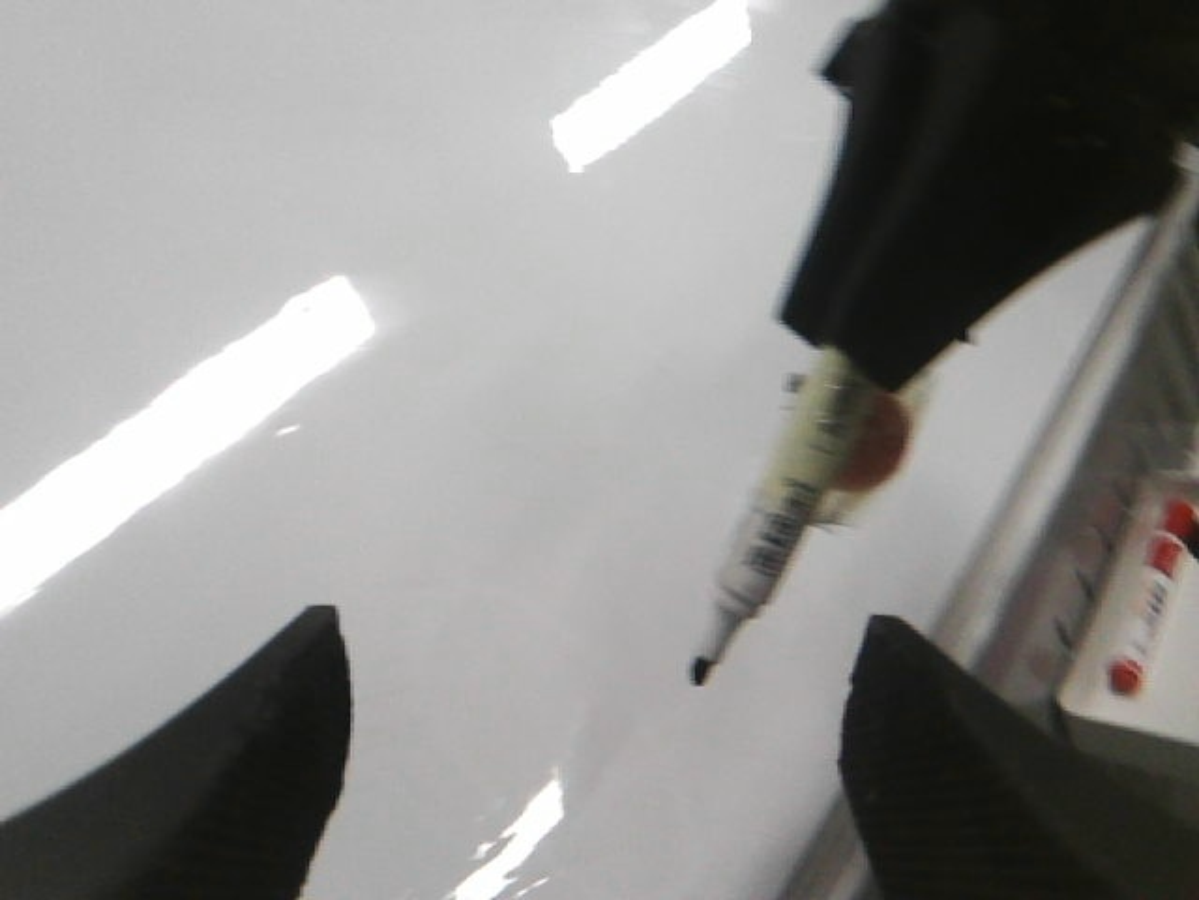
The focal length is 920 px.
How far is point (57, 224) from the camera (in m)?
0.33
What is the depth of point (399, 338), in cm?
34.0
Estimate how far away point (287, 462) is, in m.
0.30
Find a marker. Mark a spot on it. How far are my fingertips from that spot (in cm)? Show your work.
Where the fingertips would meet: pixel (597, 675), depth ≈ 11.6 cm
Marker: pixel (834, 402), depth ≈ 20.0 cm
Forward = object depth − fingertip depth = 20.0 − 11.6 = 8.4 cm
Right of the fingertips ≈ 5.1 cm
Down from the fingertips ≈ -3.5 cm
Total distance = √(forward² + right² + down²) = √(8.4² + 5.1² + (-3.5)²) = 10.4 cm
